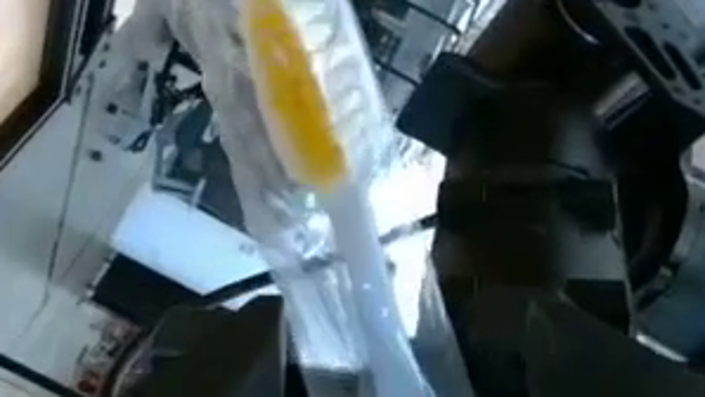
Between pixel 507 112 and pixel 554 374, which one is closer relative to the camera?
pixel 554 374

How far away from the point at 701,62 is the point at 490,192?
15.4 cm

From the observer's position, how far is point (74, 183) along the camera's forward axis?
458.7 centimetres

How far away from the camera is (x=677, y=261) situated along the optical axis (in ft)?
0.824

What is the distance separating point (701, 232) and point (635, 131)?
4.4 centimetres

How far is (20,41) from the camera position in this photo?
0.523m

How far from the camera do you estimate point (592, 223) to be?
0.703 ft

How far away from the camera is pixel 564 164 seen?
234 mm

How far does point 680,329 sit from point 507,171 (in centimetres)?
8.7

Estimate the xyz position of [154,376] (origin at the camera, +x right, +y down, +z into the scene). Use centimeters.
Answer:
(-2.1, 1.9, 7.9)

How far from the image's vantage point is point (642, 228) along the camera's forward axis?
26.3 cm

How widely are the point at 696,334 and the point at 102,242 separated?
5079 millimetres

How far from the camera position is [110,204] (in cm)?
495.3

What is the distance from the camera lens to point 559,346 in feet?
0.296

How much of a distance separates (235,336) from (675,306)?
0.674 ft

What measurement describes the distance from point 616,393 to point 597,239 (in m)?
0.138

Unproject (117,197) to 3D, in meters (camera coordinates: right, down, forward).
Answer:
(-1.547, -0.008, 5.013)

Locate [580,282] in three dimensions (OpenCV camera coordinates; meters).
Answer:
(0.057, 0.021, 0.194)

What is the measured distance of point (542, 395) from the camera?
3.82 inches
